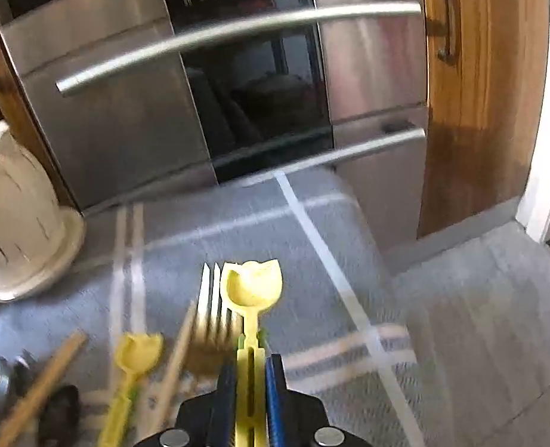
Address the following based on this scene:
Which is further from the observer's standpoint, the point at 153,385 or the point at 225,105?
the point at 225,105

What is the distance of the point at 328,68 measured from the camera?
51.2 cm

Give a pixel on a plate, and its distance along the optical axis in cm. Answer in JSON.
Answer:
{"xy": [63, 258], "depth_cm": 22.7}

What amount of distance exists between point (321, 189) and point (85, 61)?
33.6 cm

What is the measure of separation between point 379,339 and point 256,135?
41.6 centimetres

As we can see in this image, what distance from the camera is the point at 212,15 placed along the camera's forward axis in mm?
413

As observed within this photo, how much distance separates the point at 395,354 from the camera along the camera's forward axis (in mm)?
162

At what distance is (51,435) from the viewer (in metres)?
0.136

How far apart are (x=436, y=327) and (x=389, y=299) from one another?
0.650 m

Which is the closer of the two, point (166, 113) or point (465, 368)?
point (166, 113)

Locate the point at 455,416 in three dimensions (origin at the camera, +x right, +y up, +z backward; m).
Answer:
(0.357, -0.353, -0.571)

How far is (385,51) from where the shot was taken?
1.718 ft

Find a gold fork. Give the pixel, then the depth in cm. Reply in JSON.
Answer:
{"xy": [210, 330], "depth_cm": 18.9}

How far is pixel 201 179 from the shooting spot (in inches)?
20.95

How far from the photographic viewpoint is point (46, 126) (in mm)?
399

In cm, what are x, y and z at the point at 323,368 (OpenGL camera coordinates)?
(2.3, -6.7, -16.2)

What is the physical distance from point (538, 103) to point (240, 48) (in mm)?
763

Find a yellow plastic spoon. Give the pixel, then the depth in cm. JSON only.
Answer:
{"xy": [252, 294], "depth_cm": 14.4}

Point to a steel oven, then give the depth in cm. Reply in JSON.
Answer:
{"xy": [222, 85], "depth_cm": 47.2}

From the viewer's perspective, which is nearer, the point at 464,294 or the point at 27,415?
the point at 27,415

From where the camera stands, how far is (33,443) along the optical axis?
0.141 m
